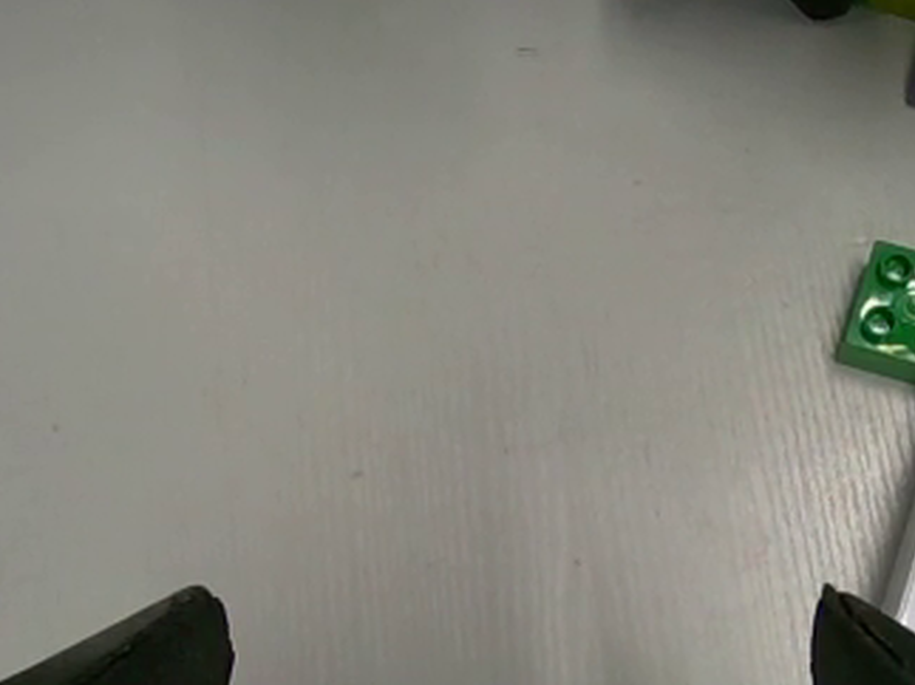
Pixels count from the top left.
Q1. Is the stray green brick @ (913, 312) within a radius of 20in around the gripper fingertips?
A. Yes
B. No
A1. A

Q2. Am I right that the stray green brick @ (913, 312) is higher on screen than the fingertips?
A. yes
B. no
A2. A

